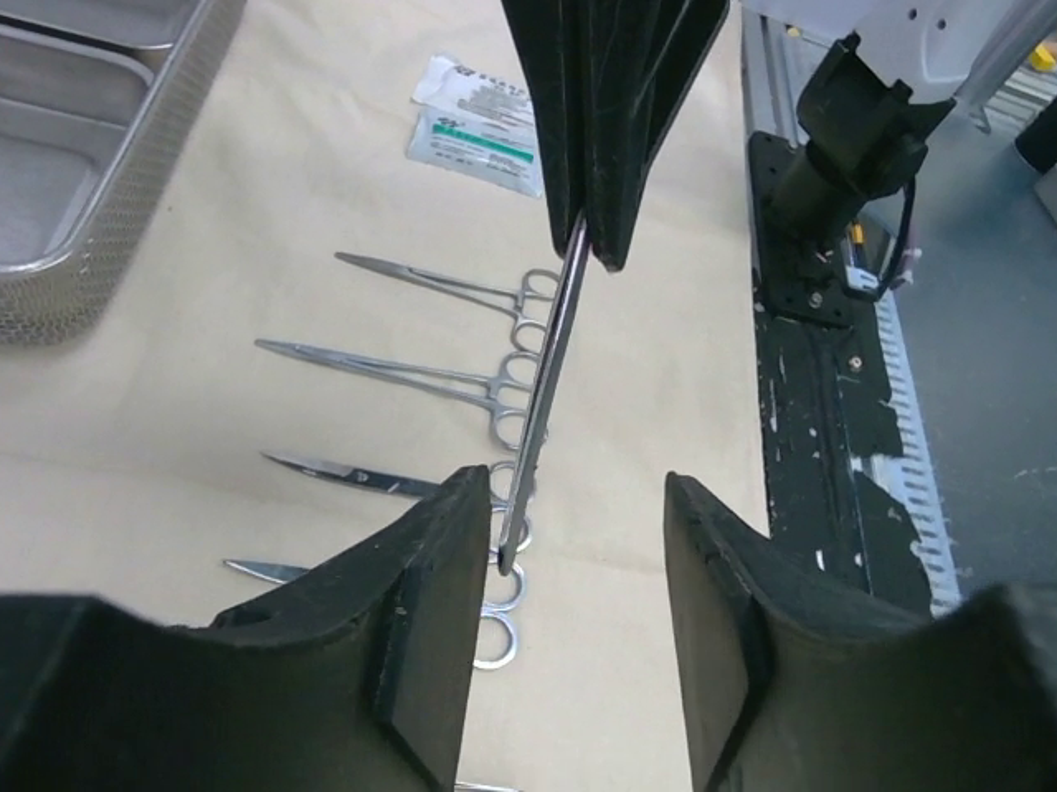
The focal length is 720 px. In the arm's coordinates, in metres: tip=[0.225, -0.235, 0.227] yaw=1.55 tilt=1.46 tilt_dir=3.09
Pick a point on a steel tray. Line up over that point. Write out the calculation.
Steel tray: pixel (38, 127)
Spot straight below the gripper: (456, 689)
Gap right in the picture: about -0.263 m
Gap up in the picture: about 0.276 m
Picture right, in the arm's axes = (cos(yaw), sin(yaw)) = (cos(1.55), sin(1.55)) = (0.021, 1.000)
Picture up, in the arm's axes = (-sin(yaw), cos(yaw)) = (-1.000, 0.021)
Move = gap right * picture right + gap up * picture up = -0.263 * (0.021, 1.000) + 0.276 * (-1.000, 0.021) = (-0.282, -0.257) m
Target = tip + move = (0.225, -0.235) + (-0.282, -0.257) = (-0.057, -0.492) m
Length of the move = sqrt((-0.282)^2 + (-0.257)^2) = 0.382 m
Lined up before the move (within 0.02 m)? 0.382 >= 0.02, so no
